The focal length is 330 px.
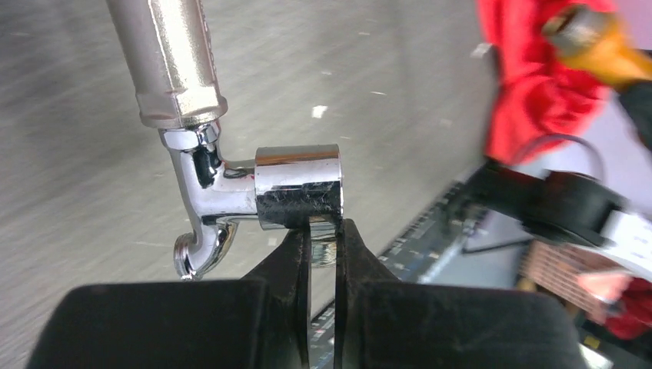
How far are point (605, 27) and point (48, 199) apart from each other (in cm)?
27.9

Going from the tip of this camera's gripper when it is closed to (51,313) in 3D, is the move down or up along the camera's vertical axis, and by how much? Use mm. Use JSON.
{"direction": "down", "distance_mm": 49}

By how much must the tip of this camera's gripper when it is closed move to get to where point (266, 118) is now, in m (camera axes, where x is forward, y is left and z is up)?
(0.067, 0.036, 0.062)

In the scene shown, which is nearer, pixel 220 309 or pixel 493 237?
pixel 220 309

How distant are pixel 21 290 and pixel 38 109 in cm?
9.0

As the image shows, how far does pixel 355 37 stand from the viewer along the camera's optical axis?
0.241 m

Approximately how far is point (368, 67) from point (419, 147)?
0.121 m

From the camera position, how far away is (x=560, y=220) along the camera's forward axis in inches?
14.79

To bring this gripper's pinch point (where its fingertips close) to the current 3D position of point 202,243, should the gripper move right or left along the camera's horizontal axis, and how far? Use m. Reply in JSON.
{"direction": "left", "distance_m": 0.040}

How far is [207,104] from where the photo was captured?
9.6 cm

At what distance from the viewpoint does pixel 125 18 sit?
8.1 cm

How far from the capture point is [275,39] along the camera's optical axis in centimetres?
20.2

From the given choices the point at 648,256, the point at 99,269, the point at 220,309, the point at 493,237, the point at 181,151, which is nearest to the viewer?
the point at 220,309

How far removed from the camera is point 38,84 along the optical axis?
13.9 centimetres

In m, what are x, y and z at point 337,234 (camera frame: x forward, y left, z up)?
(0.116, -0.004, -0.017)

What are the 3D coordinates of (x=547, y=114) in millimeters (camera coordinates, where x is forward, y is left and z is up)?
(425, -286, 94)

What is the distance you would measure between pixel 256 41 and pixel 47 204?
0.447 feet

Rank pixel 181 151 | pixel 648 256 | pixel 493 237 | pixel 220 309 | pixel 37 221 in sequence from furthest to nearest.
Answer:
pixel 493 237 > pixel 648 256 > pixel 37 221 > pixel 181 151 > pixel 220 309

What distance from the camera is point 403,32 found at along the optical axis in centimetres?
27.2

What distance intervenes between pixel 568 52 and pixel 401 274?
0.307 meters

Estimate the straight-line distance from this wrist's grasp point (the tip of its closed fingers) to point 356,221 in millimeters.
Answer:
175

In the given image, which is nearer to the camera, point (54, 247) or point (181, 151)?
point (181, 151)

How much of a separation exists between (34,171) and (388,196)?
276 millimetres

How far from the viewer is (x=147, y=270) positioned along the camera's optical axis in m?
0.200

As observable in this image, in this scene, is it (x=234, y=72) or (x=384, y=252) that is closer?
(x=234, y=72)

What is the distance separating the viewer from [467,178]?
17.79 inches

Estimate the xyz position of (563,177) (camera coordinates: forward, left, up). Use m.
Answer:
(0.394, -0.284, 0.011)
